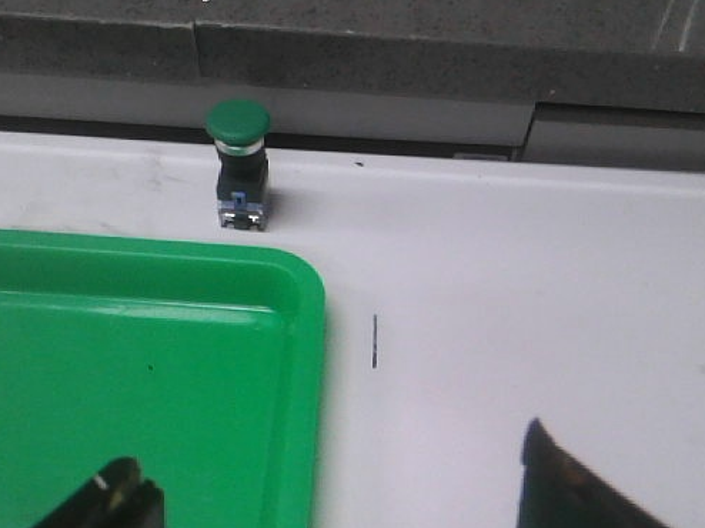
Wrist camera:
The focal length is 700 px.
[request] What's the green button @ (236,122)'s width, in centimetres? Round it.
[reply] 4 cm
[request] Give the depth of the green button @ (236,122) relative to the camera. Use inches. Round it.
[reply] 16 in
